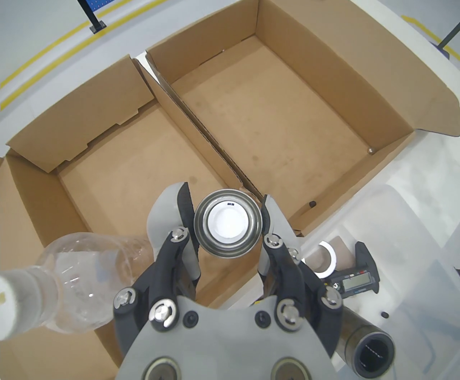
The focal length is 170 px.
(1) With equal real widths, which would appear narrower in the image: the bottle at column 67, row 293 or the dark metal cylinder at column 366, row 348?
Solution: The dark metal cylinder
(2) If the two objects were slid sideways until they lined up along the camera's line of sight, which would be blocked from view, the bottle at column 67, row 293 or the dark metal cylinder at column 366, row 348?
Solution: The dark metal cylinder
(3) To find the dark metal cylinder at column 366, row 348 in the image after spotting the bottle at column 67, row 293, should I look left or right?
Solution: Right
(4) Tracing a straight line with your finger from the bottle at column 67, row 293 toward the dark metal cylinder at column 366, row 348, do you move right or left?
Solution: Right
